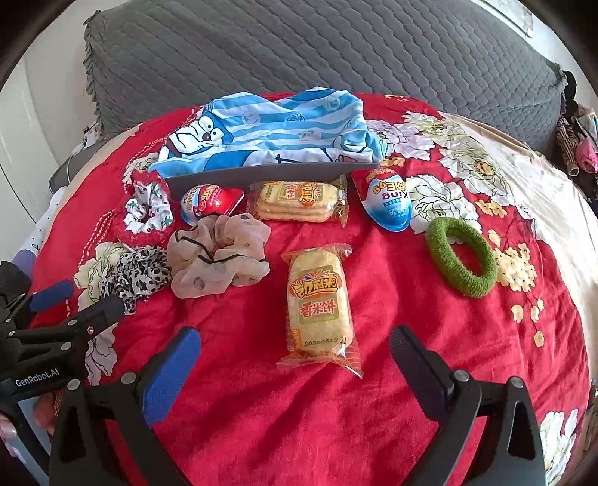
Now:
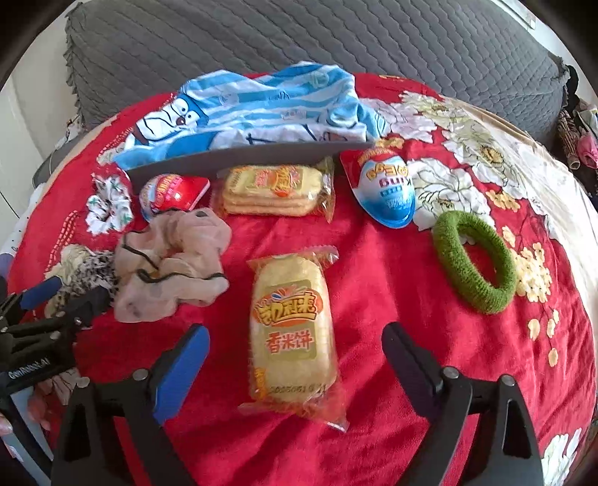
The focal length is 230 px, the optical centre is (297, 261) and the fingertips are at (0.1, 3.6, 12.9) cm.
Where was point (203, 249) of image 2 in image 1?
[252, 242]
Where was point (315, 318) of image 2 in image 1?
[337, 291]
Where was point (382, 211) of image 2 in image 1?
[385, 218]
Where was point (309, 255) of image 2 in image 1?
[330, 249]
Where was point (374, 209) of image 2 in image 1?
[378, 217]
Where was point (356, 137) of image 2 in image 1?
[364, 159]
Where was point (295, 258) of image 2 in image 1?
[320, 251]
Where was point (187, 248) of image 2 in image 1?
[236, 241]
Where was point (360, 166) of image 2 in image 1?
[368, 183]
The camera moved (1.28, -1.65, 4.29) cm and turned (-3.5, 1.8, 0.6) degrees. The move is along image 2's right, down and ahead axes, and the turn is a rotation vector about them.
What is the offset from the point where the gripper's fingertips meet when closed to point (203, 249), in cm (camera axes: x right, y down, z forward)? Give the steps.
In image 1: (252, 242)
Lens distortion: too large to triangulate
Depth ≈ 11.6 cm
Right of the camera ≈ -5.1 cm
Down from the camera ≈ -0.6 cm
Offset = (right, down, depth) - fingertips = (-5.1, -0.6, 11.6) - (0.1, 3.6, 12.9) = (-5.2, -4.2, -1.3) cm
Is that point where the fingertips would close? no
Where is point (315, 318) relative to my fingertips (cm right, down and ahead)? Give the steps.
In image 1: (337, 291)
Lens distortion: small
Without the rotation = (337, 291) rotated by (3.5, -1.8, -0.6) degrees = (330, 276)
Shift in y = 276 - 318 = -42 px
Pixels from centre = 276 - 261 = 15 px
Depth = (focal length · move down - pixels from centre · move ahead) / shift = (230 · (-1.65) - 15 · 4.29) / (-42) = (-379.5 - 64.35) / (-42) = -443.85 / (-42) = 10.6 cm
Right of the camera = (x - centre x) · depth / focal length = (315 - 297) · 10.6 / 230 = 0.8 cm
Down from the camera = (y - centre y) · depth / focal length = (318 - 261) · 10.6 / 230 = 2.6 cm
Offset = (right, down, depth) - fingertips = (0.8, 2.6, 10.6) - (0.1, 3.6, 12.9) = (0.7, -1.0, -2.3) cm
Is that point where the fingertips would close? maybe
